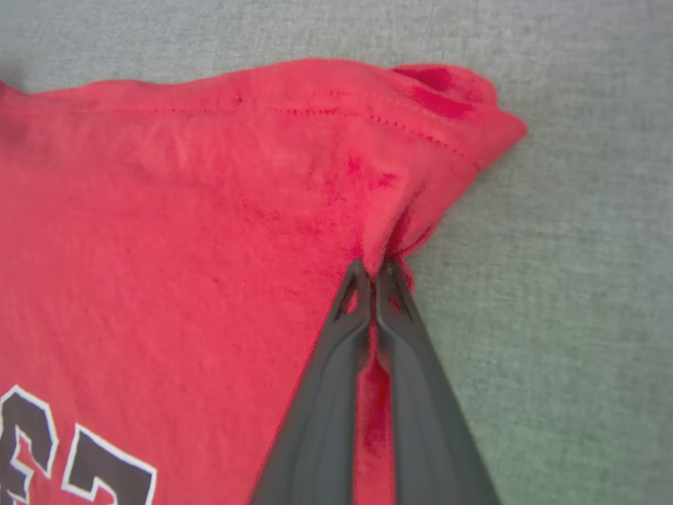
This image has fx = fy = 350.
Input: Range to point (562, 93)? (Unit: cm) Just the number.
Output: 10.1
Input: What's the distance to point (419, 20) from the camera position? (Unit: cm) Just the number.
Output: 12.0
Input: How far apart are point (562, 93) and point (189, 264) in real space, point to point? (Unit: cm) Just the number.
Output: 14.6
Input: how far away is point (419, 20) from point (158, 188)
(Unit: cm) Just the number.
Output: 12.0
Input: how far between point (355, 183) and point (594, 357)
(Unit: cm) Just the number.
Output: 9.1
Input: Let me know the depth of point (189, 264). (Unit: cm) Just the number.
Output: 14.2
